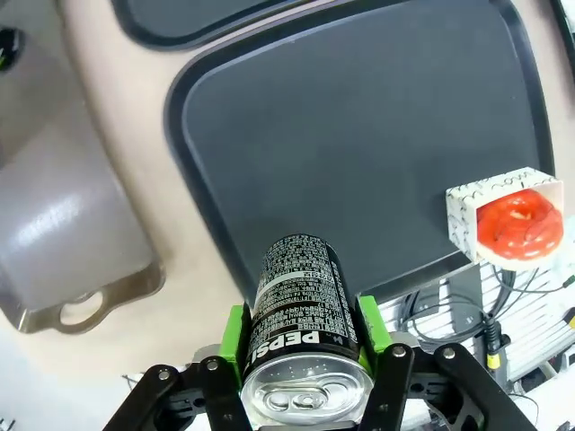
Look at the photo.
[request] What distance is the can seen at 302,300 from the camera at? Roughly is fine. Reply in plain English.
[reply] Relative to the camera, the can seen at 302,300 sits at a depth of 0.13 m.
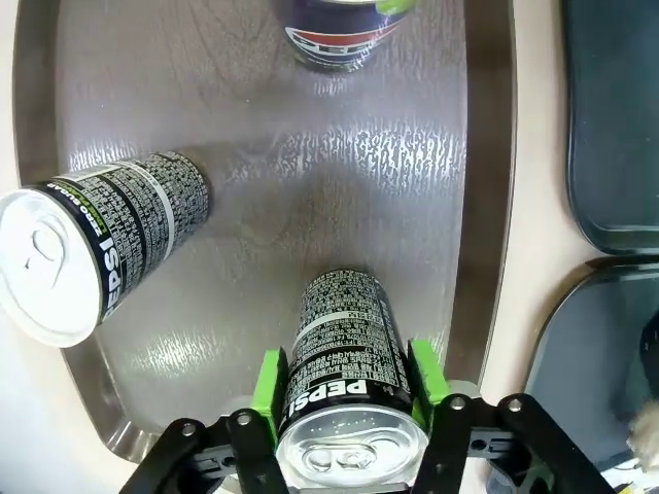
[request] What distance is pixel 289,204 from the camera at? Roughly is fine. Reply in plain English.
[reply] Relative to the camera, pixel 289,204 sits at a depth of 0.20 m.
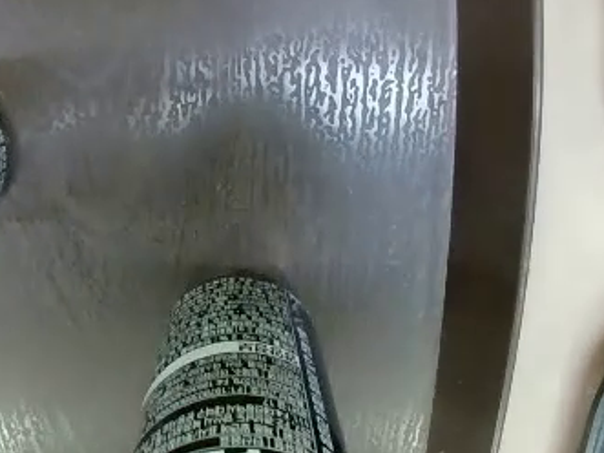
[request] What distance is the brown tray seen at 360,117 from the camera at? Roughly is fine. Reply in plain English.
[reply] Relative to the camera, the brown tray seen at 360,117 sits at a depth of 0.21 m.
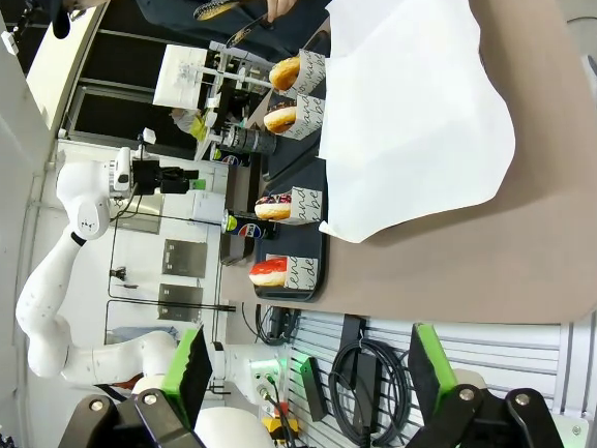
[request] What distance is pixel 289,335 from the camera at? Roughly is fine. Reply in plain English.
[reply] Relative to the camera, pixel 289,335 sits at a depth of 1.01 m.
